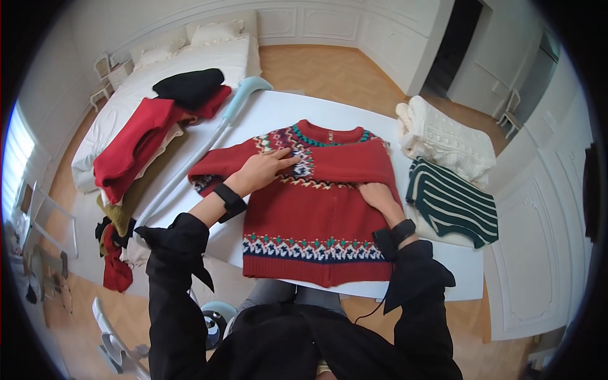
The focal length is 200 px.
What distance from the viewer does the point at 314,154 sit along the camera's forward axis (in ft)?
1.57

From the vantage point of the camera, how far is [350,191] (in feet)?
1.45

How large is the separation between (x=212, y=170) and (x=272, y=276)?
0.27 metres

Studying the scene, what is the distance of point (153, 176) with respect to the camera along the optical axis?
438 mm

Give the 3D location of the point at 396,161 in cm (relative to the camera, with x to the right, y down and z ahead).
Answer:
(27.9, -9.4, 52.7)

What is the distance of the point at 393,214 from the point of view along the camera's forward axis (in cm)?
37.6

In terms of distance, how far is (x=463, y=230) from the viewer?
0.38 meters

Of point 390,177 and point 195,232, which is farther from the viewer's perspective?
point 390,177

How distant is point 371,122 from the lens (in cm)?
58.5

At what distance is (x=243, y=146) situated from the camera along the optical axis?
49.3 centimetres

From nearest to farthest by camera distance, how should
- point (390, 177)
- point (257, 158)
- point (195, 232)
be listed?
point (195, 232) < point (257, 158) < point (390, 177)

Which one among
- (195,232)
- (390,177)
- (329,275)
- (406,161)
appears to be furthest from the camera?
(406,161)

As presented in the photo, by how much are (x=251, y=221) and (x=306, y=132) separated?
280 mm

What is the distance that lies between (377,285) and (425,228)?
0.18 m

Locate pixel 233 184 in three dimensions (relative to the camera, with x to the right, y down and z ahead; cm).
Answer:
(-12.6, -1.5, 34.5)

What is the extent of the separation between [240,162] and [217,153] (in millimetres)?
89

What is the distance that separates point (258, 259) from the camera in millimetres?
355

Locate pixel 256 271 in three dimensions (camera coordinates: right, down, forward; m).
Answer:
(-0.088, 0.149, 0.343)

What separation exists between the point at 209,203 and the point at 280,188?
174 mm

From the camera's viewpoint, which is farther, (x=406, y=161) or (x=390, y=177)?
(x=406, y=161)

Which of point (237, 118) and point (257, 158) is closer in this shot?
point (257, 158)

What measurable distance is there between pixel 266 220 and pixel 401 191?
0.35 metres

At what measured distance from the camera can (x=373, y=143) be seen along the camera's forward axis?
0.48 metres
